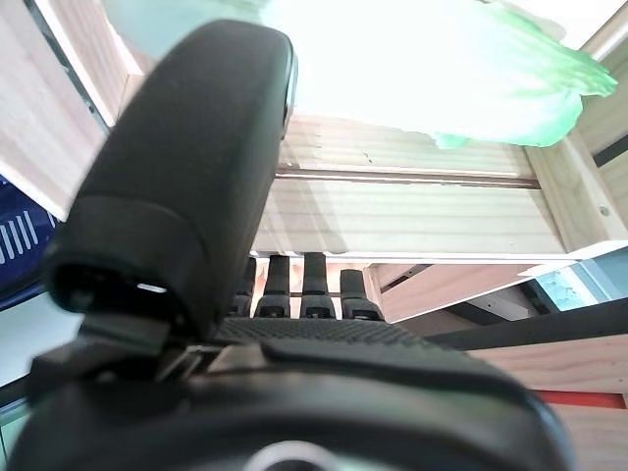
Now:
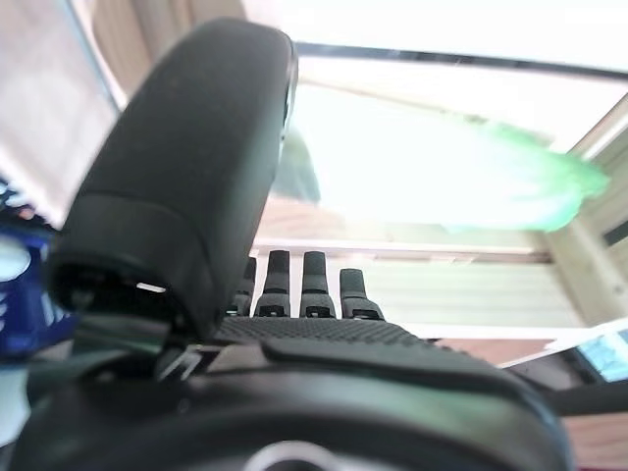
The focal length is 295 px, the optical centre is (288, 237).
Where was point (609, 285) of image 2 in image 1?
[596, 205]
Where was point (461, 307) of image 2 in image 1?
[440, 232]
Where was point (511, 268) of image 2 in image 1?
[495, 192]
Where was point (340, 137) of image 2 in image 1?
out of view
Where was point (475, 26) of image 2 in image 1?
out of view
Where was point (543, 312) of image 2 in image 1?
[523, 237]
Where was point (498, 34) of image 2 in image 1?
out of view
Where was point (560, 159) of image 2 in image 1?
[567, 56]
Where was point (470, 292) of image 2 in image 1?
[451, 217]
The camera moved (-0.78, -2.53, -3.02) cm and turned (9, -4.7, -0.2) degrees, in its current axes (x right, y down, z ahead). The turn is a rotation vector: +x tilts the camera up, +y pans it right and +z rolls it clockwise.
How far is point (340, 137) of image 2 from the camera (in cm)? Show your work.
Match in image 1: out of view, so can't triangulate
Depth by eye ≈ 17.6 cm
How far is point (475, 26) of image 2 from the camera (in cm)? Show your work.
Match in image 1: out of view, so can't triangulate
Depth by eye ≈ 18.1 cm
